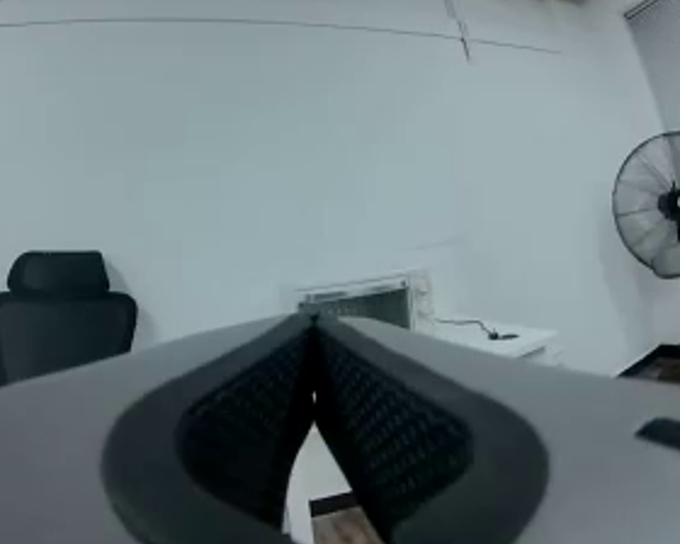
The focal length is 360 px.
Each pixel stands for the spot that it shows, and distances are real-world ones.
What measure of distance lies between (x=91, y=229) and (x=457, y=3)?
2.200 metres

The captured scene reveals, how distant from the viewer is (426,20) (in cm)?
160.6

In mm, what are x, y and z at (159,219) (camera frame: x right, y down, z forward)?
(-672, -165, 1273)

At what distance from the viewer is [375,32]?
59.57 inches

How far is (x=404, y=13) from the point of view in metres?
1.562

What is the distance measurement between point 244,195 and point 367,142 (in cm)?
58.8

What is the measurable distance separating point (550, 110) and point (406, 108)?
39.67 inches

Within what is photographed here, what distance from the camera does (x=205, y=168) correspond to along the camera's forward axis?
4.308ft

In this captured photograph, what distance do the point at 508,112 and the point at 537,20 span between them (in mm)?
865

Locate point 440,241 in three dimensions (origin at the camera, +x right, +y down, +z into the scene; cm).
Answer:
(45.2, -12.4, 165.2)

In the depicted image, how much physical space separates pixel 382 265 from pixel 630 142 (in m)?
2.041

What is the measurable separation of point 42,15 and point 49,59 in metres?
0.250

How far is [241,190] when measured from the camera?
1364 mm

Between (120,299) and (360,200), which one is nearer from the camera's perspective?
(120,299)

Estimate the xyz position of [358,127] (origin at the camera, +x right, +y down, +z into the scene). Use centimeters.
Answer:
(8.8, -61.8, 150.3)

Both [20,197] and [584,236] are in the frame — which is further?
[584,236]

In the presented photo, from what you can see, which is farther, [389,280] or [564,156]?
[564,156]

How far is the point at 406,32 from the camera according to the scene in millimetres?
1569

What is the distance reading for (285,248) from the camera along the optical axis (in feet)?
4.697

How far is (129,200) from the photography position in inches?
48.54

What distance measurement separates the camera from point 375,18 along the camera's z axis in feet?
4.956
